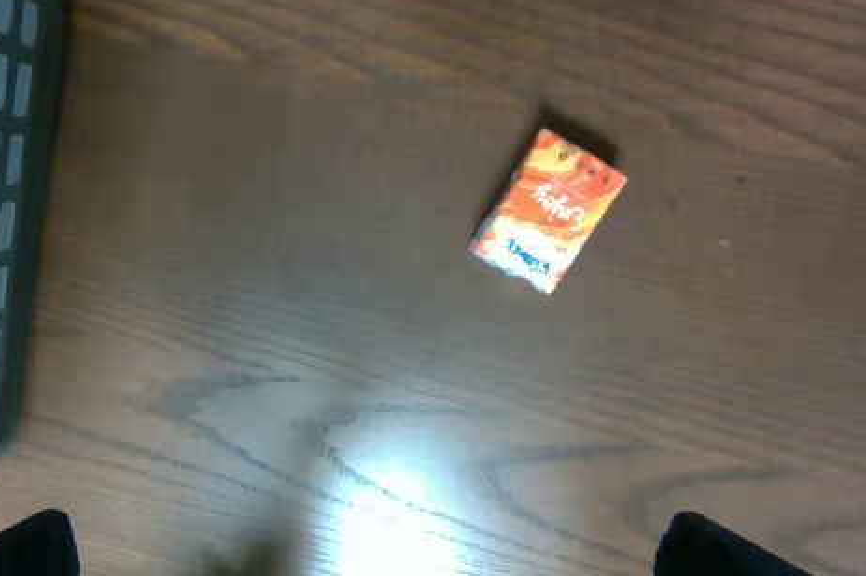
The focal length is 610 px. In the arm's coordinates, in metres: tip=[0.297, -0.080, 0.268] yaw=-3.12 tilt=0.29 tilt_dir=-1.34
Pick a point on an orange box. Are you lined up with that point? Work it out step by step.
Orange box: at (566, 187)
Spot straight below the gripper: (392, 307)
Offset right in the picture ≈ 0.091 m
Offset up in the picture ≈ 0.070 m
Picture right, in the arm's axes = (cos(yaw), sin(yaw)) = (cos(-3.12), sin(-3.12)) = (-1.000, -0.022)
Picture up, in the arm's axes = (-sin(yaw), cos(yaw)) = (0.022, -1.000)
Move = offset right · picture right + offset up · picture up = 0.091 · (-1.000, -0.022) + 0.070 · (0.022, -1.000) = (-0.089, -0.072) m
Target = tip + move = (0.297, -0.080) + (-0.089, -0.072) = (0.208, -0.152) m
Length of the move = √((-0.089)² + (-0.072)²) = 0.114 m
Lined up (within 0.02 m)? 0.114 ≥ 0.02, so no
